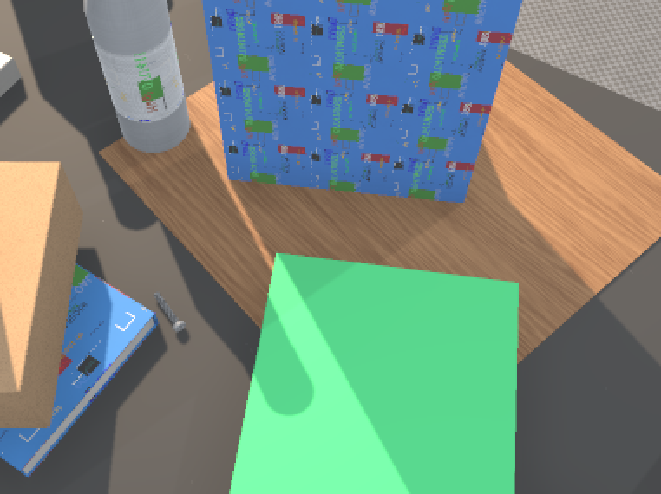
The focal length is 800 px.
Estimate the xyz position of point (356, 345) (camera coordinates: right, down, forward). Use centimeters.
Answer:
(1.9, 7.1, 57.4)

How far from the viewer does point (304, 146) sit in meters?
0.633

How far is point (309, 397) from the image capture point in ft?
1.811

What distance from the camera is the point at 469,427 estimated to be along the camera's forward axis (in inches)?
21.41

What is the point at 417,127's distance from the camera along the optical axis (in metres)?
0.600

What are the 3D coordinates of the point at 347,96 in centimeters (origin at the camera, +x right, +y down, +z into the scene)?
(1.2, -10.8, 58.0)

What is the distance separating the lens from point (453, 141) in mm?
609

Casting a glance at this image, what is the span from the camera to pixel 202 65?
0.753 m

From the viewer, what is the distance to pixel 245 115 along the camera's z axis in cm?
60.9

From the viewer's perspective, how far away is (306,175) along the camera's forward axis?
2.182 feet

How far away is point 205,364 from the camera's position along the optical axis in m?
0.594
